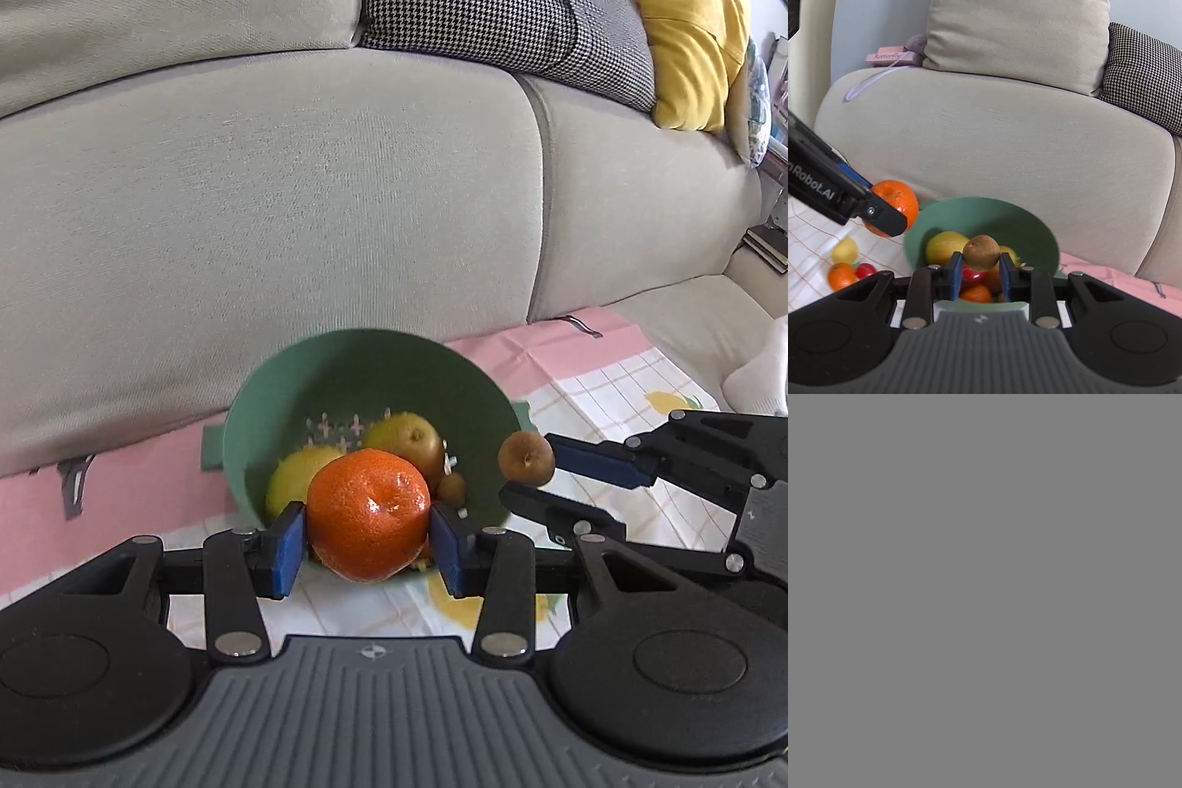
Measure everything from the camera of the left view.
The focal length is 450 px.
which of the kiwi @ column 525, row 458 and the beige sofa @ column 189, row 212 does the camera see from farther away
the beige sofa

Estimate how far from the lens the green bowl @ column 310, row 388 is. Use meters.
0.347m

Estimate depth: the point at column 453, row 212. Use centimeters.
41.4cm

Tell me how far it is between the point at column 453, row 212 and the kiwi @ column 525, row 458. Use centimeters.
30.5cm

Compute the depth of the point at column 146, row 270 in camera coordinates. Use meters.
0.297m

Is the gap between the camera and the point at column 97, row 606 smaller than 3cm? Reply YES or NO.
NO

